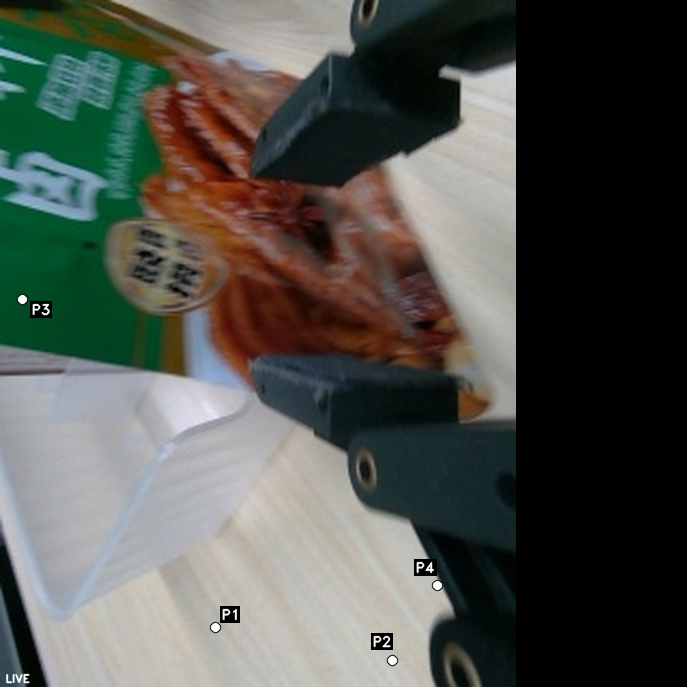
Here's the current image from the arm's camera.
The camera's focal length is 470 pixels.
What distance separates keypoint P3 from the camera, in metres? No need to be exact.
0.11 m
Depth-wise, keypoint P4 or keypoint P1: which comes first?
Keypoint P4
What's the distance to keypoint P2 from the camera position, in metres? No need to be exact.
0.20 m
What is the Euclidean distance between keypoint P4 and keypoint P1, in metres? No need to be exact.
0.14 m
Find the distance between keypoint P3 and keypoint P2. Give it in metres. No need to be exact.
0.20 m
